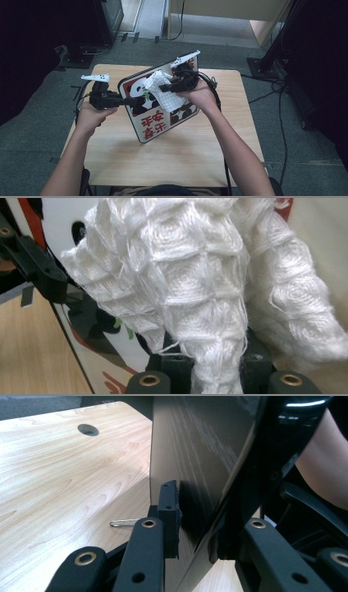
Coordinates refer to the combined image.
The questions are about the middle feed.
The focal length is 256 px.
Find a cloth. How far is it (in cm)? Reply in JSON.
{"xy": [218, 380], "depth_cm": 7.5}
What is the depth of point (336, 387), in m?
0.092
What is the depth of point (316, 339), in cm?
8.0
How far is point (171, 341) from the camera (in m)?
0.082
